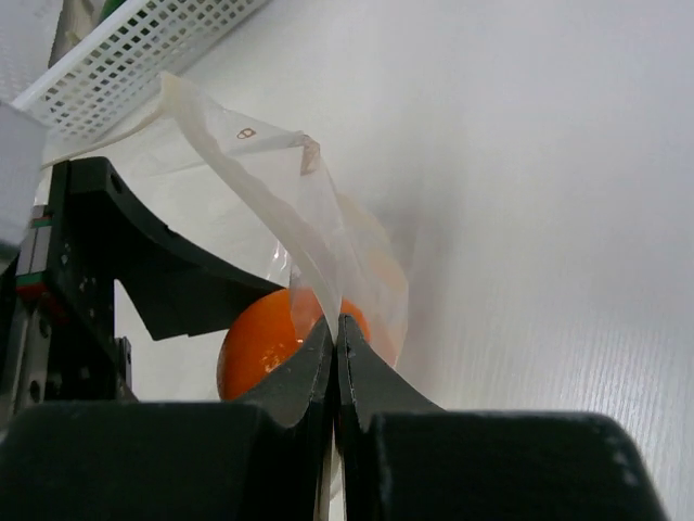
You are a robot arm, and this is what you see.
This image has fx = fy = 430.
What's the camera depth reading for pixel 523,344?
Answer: Somewhere near 28.0 centimetres.
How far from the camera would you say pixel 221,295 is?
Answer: Approximately 20.5 centimetres.
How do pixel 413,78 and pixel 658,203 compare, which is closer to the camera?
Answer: That's pixel 658,203.
